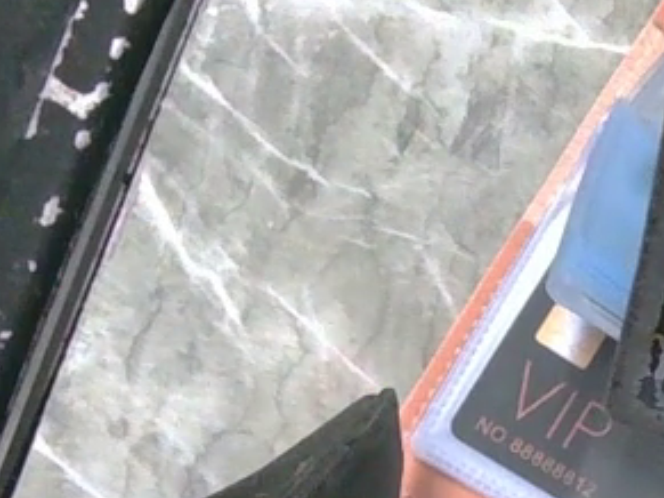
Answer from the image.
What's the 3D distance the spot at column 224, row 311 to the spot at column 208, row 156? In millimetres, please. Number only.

29

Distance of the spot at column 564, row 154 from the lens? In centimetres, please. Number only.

18.3

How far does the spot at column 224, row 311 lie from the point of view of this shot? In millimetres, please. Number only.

194

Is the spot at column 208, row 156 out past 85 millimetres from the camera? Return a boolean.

True

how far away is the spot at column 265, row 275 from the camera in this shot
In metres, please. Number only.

0.192

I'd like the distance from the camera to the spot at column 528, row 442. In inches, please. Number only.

7.2

